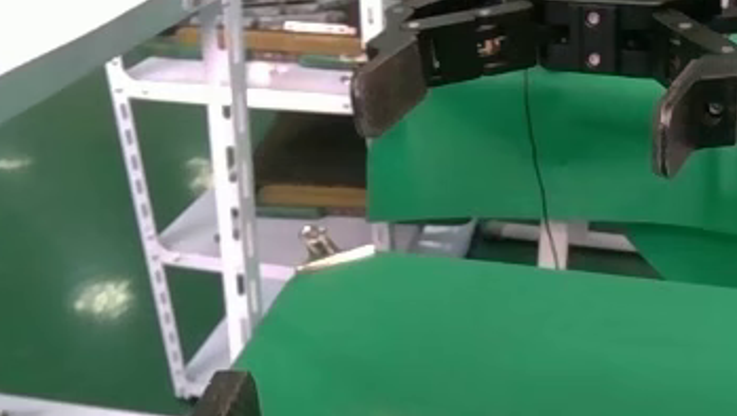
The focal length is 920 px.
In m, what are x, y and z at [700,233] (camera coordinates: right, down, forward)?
(0.520, 0.038, 1.396)

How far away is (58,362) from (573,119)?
1286 millimetres

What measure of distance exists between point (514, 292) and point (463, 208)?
66.0cm

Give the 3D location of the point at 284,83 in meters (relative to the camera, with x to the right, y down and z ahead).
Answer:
(-0.146, -0.221, 1.758)

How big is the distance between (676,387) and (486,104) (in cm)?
87.9

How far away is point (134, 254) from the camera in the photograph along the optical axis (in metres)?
2.513

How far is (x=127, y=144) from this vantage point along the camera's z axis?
1.836 metres

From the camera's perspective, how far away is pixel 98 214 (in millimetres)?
2706

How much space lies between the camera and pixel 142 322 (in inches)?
88.02

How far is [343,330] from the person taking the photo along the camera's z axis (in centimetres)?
74.7

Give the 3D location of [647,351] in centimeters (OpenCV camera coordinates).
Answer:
(22.5, 11.5, 71.2)

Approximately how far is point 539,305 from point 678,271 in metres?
0.754

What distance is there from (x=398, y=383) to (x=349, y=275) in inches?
6.49

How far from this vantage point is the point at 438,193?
1470 mm

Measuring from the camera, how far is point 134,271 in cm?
244.1

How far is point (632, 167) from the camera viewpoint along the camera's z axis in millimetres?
1428

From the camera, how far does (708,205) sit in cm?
138.8

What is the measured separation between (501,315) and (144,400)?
1.388m
